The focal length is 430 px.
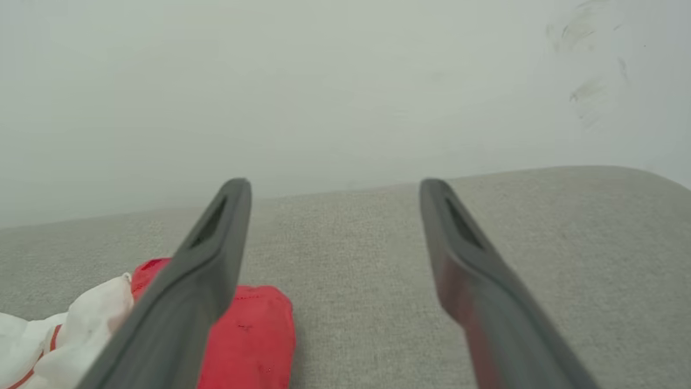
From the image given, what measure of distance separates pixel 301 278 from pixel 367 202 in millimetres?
138

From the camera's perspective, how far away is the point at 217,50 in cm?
56.4

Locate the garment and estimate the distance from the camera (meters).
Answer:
(243, 373), 0.205 meters

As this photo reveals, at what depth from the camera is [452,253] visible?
83 millimetres

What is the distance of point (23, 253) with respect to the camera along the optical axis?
41.2cm

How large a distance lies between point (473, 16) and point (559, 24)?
11.7 centimetres

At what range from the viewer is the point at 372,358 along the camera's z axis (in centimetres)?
25.6

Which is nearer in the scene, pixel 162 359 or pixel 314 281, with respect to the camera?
pixel 162 359

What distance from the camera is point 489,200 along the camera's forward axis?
411mm

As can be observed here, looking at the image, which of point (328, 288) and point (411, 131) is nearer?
point (328, 288)

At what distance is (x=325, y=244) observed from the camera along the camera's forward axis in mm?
365

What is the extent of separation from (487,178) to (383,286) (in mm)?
219

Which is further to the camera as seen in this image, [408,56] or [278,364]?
[408,56]

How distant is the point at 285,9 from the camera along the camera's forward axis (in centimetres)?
54.2

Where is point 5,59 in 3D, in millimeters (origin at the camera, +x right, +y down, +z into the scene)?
(-481, -191, 561)

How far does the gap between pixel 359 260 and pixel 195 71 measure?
39.4 centimetres

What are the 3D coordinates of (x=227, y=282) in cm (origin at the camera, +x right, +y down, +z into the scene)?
(-2.4, 1.8, 8.5)

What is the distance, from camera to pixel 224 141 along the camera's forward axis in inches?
24.69
